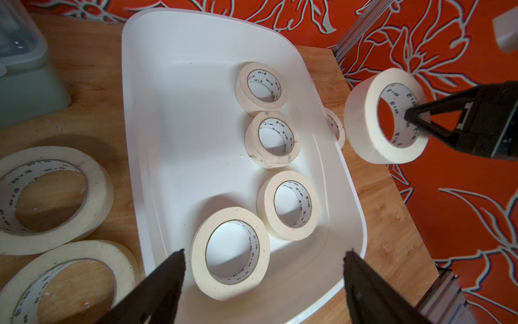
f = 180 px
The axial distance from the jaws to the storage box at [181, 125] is 26 cm.
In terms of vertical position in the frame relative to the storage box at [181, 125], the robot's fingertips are further down.
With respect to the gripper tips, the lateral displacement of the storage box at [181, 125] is 15 cm to the left.
